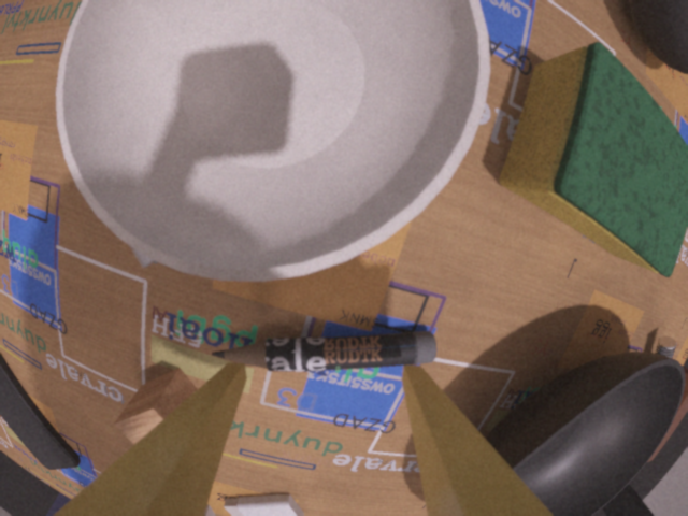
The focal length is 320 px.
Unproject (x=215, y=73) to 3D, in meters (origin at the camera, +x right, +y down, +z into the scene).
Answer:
(-0.045, -0.064, 0.093)

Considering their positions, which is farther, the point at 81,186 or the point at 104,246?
the point at 104,246

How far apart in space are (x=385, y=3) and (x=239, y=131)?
0.066 meters

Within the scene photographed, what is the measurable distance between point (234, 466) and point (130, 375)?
0.076m

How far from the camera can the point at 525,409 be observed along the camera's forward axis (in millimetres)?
113

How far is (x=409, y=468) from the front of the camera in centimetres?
15.3

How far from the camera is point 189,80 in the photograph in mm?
92

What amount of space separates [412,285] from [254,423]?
9.9 centimetres

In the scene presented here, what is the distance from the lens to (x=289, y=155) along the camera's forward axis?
102mm

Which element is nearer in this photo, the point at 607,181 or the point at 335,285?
the point at 607,181

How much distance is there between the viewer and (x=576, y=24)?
94 mm

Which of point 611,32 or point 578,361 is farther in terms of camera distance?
point 578,361

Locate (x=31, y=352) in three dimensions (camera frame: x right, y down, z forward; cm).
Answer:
(-18.8, 5.7, 12.1)

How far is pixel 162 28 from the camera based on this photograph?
0.078 meters

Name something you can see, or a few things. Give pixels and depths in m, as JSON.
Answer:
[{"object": "phone", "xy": [32, 424], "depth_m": 0.127}, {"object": "bowl", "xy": [267, 124], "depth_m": 0.099}, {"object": "cube", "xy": [154, 403], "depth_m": 0.102}, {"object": "plug", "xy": [263, 505], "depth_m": 0.146}, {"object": "sponge", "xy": [602, 158], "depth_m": 0.073}, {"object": "marker", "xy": [337, 352], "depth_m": 0.115}]

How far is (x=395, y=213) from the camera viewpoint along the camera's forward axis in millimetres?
74

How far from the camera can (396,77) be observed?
9.1 centimetres

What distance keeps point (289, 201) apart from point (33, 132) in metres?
0.136
